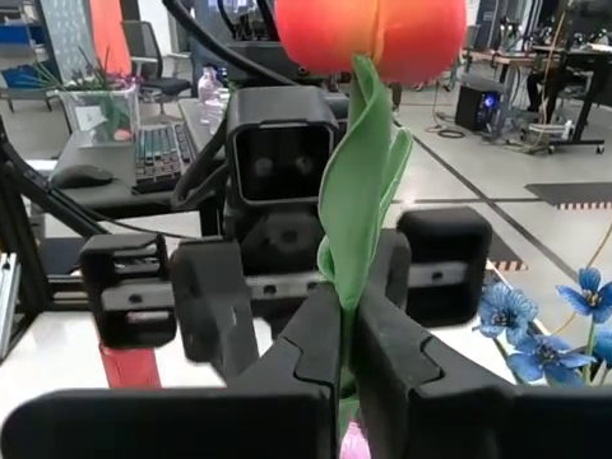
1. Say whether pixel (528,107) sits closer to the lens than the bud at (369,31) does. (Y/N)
N
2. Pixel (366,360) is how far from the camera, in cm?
8.2 centimetres
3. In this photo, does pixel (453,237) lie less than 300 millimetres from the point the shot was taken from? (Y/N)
Y
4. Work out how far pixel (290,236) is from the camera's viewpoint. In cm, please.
18.8 centimetres
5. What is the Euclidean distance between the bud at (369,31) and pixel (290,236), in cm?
11.7 centimetres
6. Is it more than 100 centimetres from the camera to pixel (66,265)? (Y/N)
N
